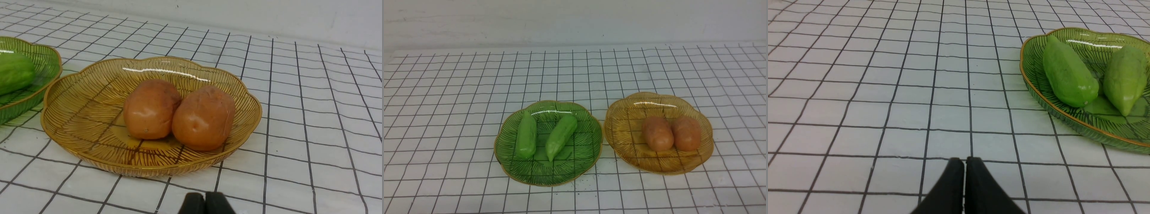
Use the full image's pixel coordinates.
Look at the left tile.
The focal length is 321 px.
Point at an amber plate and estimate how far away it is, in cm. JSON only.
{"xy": [77, 116], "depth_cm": 40.1}
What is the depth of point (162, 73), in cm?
47.7
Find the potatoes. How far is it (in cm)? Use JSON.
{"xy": [151, 107], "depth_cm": 34.5}
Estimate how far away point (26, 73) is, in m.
0.451
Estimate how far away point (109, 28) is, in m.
0.720
